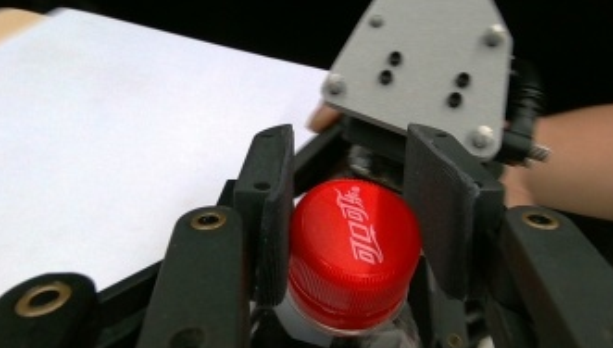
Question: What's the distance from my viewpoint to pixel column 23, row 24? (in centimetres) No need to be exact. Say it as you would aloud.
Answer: Fifty-five centimetres

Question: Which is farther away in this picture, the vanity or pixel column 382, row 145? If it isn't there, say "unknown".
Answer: unknown

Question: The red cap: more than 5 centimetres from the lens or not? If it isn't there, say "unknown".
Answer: Yes

